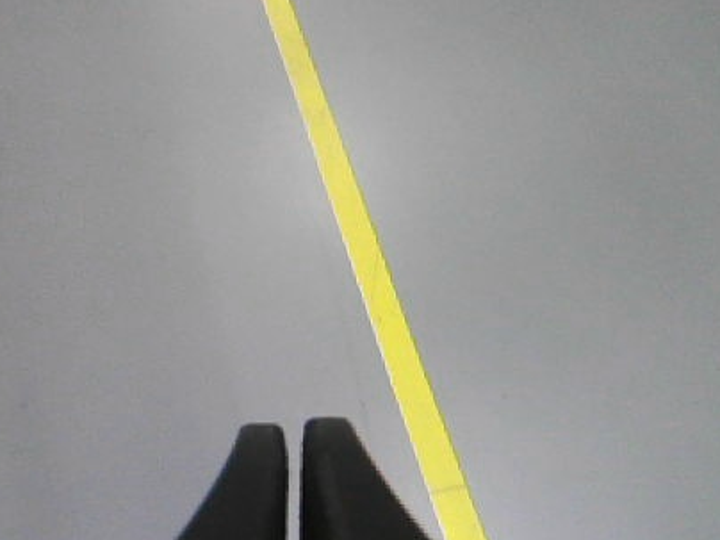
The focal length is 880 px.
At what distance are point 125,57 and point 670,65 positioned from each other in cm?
107.3

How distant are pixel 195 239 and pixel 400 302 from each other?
0.931 ft

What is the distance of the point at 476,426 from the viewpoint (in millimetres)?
1139

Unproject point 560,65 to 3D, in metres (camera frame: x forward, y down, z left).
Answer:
(1.739, -0.399, -0.388)

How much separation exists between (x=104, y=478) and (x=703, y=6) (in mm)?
1515

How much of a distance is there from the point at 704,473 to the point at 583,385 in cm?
18.6

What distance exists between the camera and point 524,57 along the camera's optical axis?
5.645 feet

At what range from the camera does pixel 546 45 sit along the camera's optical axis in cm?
176.3

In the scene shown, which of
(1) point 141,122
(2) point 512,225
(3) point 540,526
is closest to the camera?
(3) point 540,526

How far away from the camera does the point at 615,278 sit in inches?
55.69

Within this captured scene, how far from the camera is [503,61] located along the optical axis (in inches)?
66.86

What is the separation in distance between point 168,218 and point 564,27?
1012 mm

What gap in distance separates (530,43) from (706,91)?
13.22 inches

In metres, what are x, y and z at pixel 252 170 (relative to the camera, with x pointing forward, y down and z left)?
(1.251, -0.144, 0.154)

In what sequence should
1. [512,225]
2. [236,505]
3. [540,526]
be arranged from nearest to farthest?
[236,505], [540,526], [512,225]

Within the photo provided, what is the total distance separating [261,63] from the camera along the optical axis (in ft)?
4.526

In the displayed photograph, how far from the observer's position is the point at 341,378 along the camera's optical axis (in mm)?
1085

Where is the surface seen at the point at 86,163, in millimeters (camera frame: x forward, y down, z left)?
(1219, -152, 387)

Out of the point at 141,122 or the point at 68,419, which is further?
the point at 141,122

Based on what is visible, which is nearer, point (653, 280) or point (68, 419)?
point (68, 419)

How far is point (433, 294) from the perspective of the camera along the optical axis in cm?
170.0

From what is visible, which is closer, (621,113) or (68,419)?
(68,419)

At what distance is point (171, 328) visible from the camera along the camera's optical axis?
108.7cm
